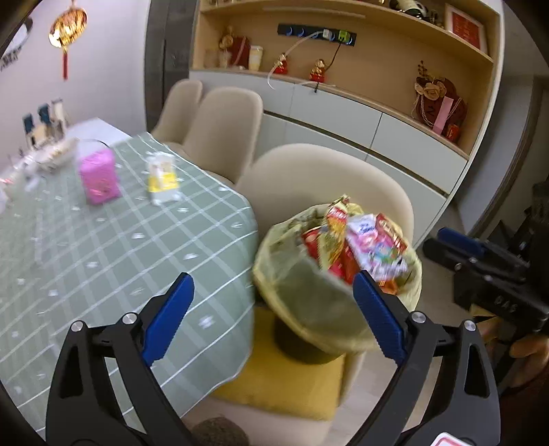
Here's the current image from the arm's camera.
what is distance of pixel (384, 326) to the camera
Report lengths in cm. 7.3 cm
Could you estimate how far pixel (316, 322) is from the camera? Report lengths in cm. 25.6 cm
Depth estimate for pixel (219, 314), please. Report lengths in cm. 23.7 cm
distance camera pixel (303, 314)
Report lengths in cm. 26.8 cm
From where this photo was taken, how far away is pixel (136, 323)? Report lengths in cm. 6.4 cm
